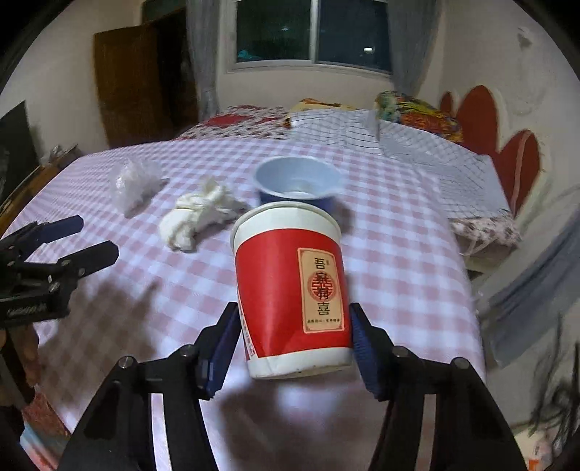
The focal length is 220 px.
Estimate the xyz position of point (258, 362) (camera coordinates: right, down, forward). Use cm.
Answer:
(-1.4, 4.6, 8.1)

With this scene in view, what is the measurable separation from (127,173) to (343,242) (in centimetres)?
28.2

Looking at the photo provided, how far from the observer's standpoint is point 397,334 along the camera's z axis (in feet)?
0.451

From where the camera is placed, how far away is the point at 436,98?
4.483ft

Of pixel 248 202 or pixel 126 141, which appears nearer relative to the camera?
pixel 248 202

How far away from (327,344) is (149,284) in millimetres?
158

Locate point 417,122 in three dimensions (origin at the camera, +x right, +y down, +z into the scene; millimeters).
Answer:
(786, -800, 1063)

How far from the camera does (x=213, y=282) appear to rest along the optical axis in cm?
16.7

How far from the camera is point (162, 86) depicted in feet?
6.187

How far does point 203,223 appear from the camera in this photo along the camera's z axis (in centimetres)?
19.8

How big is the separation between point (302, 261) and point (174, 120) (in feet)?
11.515

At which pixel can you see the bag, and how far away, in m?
(136, 185), 0.229 m

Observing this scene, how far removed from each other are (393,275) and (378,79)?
2.171 meters

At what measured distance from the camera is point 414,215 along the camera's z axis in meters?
0.235

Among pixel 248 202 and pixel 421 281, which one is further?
pixel 248 202

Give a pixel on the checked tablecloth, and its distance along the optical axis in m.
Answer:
(398,254), 0.192 m

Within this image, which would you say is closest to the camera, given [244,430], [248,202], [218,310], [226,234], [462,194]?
[244,430]

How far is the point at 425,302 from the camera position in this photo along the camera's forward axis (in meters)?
0.155

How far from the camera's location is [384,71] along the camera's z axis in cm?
142.4
